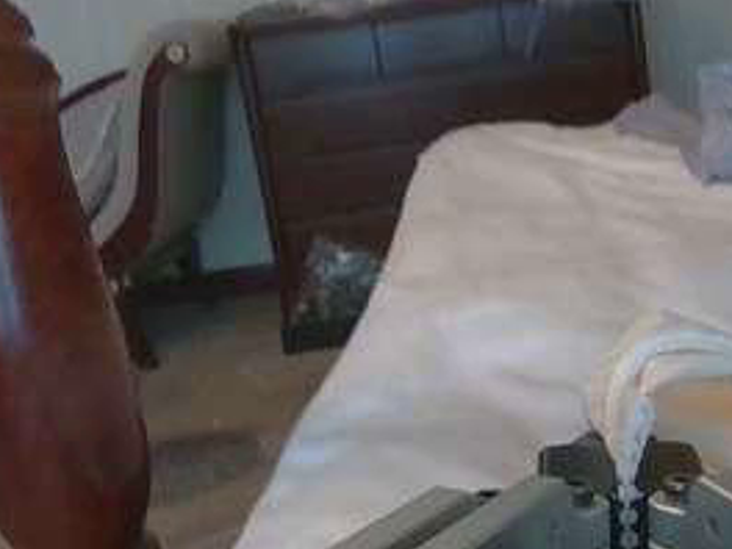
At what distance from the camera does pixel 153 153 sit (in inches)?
116.06

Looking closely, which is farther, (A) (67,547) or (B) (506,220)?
(B) (506,220)

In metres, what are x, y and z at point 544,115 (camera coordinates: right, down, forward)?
(0.505, -0.449, 3.040)

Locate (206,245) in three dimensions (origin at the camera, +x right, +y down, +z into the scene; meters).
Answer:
(-0.507, -0.099, 3.724)

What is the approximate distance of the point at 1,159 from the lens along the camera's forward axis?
2.053 feet

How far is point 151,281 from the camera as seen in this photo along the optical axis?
366.3 centimetres

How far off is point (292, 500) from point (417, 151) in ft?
8.662

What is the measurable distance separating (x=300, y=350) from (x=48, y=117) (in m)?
2.364

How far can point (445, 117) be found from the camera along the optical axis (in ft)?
10.100

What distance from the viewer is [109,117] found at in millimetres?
3025

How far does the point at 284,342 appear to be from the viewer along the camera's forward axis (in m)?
3.023

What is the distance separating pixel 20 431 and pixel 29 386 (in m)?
0.025

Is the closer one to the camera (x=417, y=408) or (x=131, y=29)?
(x=417, y=408)

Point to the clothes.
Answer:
(664, 356)

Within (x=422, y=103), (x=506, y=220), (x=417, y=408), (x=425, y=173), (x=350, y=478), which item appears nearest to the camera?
(x=350, y=478)

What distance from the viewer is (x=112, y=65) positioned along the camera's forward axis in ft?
11.916

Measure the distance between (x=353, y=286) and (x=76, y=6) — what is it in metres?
1.342

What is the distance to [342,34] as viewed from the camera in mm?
3063
